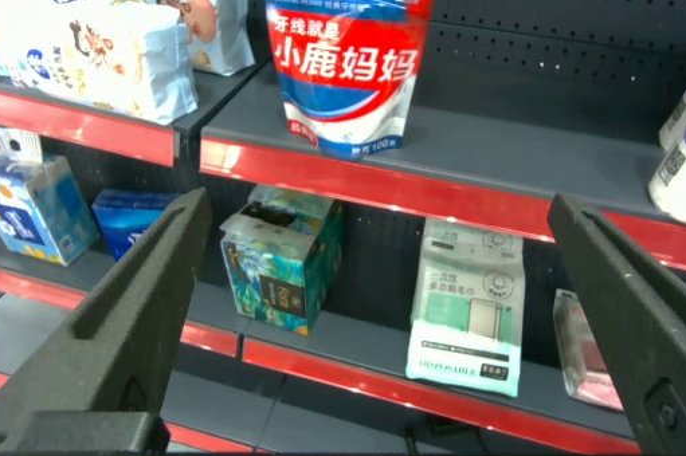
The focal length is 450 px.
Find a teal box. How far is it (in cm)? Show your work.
Pixel: (26, 193)
Edge pixels: (9, 158), (61, 263)
Apparent size = √((61 − 9)² + (263 − 158)²) = 117 px
Actual size ≈ 19.2 cm
Depth = focal length × actual size ÷ apparent size = 450 × 19.2 ÷ 117 = 73.8 cm
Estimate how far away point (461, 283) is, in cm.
70.8
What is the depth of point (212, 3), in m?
0.500
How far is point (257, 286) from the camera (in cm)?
67.3
